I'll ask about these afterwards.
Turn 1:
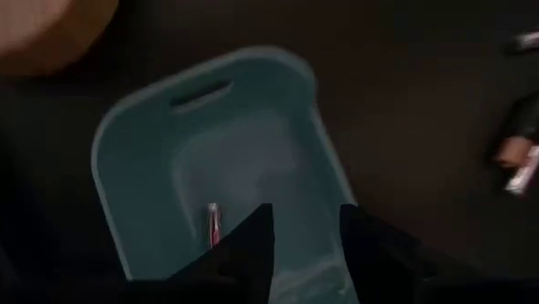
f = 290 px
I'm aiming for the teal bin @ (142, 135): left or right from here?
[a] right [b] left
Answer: b
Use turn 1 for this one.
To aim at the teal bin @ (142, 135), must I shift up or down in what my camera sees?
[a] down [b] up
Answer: b
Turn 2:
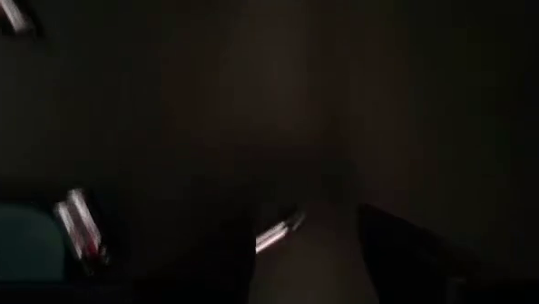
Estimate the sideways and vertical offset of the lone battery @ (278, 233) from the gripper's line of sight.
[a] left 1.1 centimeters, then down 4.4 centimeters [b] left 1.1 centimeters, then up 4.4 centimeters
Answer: a
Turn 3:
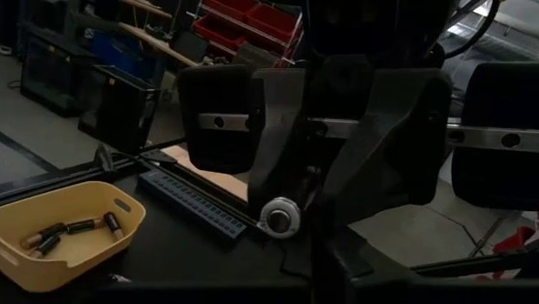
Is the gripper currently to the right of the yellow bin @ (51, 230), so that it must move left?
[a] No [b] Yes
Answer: b
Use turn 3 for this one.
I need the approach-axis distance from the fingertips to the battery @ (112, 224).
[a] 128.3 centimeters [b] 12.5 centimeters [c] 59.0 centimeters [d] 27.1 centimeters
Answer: d
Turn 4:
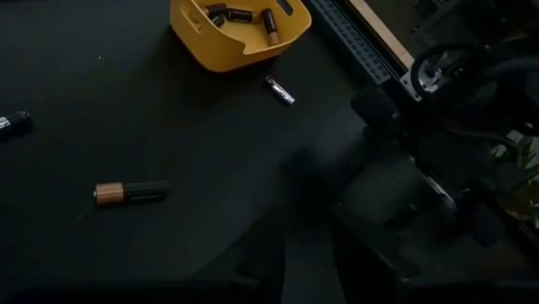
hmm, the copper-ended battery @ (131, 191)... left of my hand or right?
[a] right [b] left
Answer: b
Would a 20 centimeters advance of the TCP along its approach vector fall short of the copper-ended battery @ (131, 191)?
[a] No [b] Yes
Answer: a
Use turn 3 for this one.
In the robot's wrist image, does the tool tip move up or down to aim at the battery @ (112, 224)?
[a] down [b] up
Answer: a
